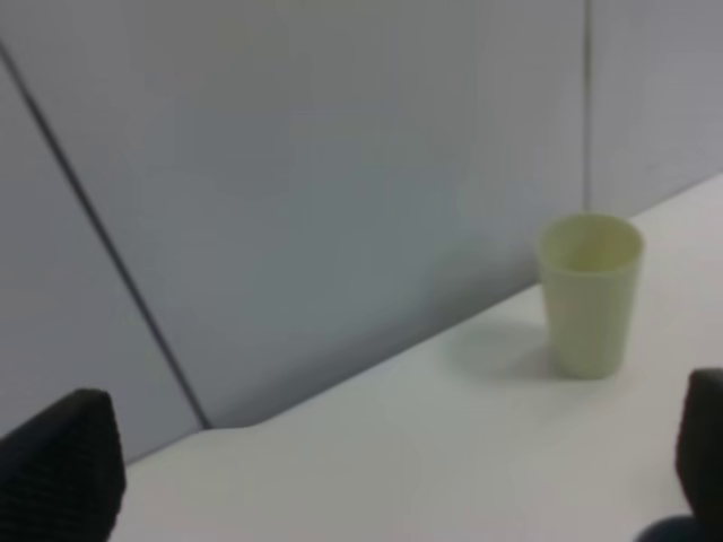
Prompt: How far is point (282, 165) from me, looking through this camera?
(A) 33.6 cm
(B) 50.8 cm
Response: (B)

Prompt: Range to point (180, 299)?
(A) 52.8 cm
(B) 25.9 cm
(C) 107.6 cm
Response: (A)

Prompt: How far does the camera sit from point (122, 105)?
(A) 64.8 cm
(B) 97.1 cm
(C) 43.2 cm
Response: (C)

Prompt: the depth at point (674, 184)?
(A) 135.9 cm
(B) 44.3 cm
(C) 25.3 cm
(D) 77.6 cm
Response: (D)

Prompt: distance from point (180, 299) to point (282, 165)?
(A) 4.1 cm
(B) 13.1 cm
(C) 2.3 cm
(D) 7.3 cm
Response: (B)

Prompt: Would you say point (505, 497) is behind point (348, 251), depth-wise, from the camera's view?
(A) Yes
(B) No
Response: (B)

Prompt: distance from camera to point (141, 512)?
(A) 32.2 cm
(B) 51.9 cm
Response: (B)

